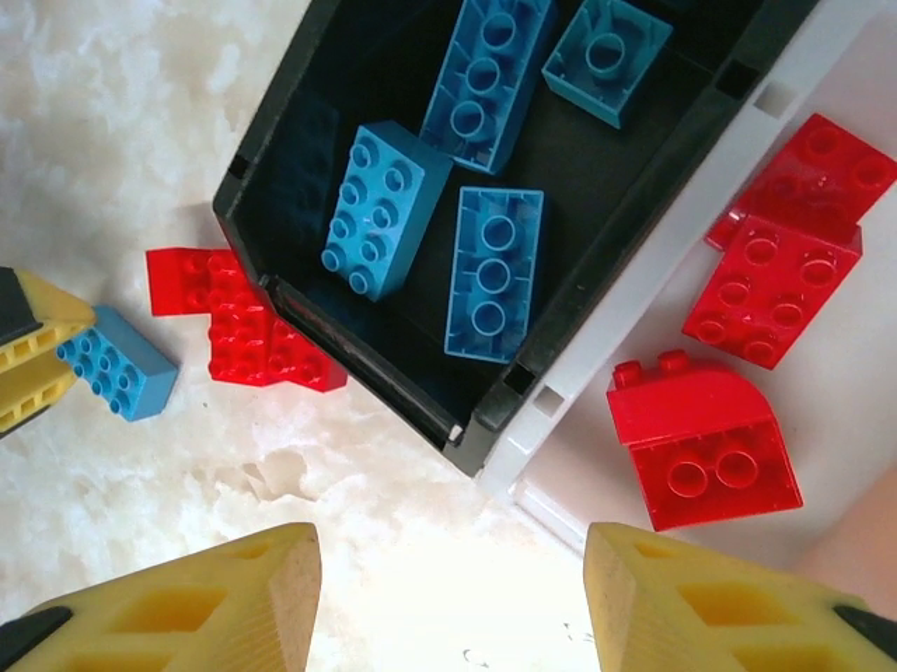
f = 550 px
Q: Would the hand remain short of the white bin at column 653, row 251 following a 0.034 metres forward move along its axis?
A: yes
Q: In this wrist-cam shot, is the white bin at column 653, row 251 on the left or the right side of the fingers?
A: right
